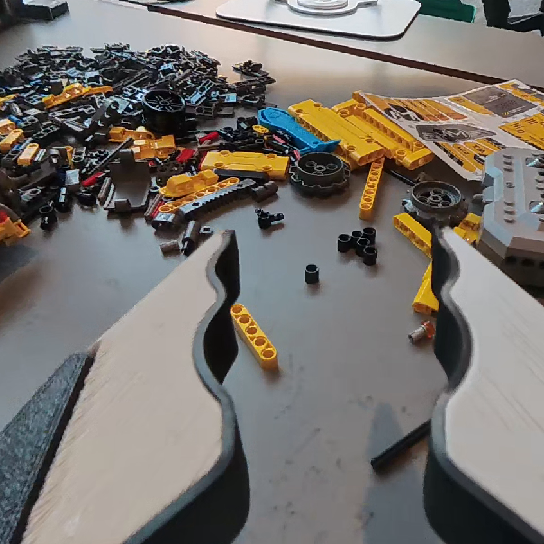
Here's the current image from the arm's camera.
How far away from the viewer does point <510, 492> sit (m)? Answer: approximately 0.063 m
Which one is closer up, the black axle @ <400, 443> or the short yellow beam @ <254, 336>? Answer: the black axle
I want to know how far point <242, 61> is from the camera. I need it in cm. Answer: approximately 51.9 cm
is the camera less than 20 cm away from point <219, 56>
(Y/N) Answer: N
